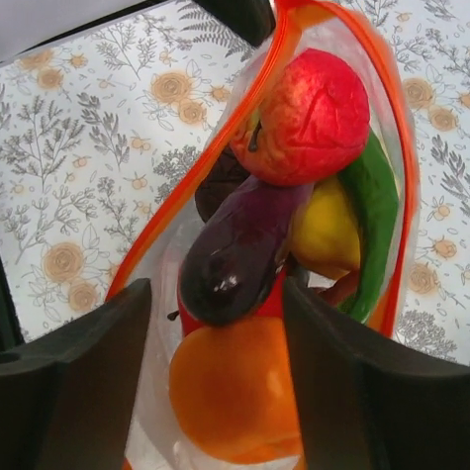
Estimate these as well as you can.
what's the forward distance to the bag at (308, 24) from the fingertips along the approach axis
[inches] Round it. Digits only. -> 2
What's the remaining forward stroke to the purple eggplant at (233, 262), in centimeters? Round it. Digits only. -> 1
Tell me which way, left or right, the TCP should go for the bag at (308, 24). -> right
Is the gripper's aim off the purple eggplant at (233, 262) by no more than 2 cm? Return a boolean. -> true
